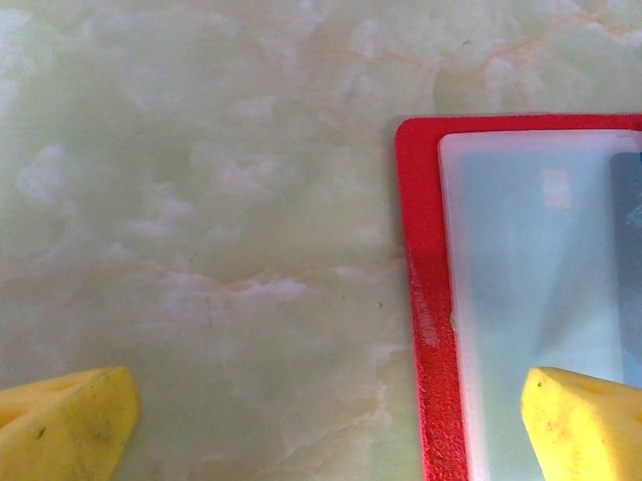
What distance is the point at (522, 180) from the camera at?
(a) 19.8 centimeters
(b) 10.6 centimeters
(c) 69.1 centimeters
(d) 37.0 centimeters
(b)
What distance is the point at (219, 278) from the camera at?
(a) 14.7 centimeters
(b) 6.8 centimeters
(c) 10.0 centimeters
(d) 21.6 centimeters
(c)
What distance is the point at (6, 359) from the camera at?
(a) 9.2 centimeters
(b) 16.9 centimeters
(a)
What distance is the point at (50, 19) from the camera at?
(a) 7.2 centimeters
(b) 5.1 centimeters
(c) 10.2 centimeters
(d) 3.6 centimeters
(c)
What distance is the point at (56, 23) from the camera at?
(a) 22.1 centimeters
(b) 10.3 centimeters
(b)
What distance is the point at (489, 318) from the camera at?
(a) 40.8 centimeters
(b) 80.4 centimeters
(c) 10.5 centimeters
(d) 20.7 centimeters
(c)
